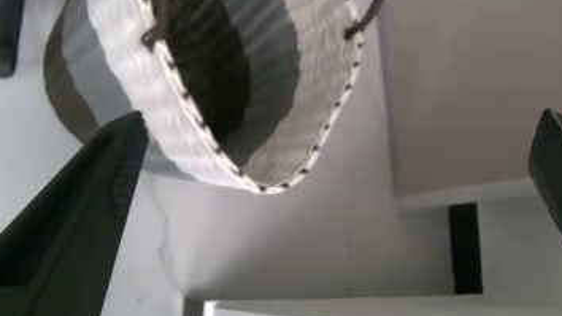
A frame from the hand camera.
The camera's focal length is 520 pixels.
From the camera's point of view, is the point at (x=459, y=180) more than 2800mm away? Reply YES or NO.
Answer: NO
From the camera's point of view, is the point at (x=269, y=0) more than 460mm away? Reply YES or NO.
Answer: YES
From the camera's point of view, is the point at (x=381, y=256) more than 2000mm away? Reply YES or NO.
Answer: NO
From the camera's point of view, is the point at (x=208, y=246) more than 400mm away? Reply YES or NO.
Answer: YES
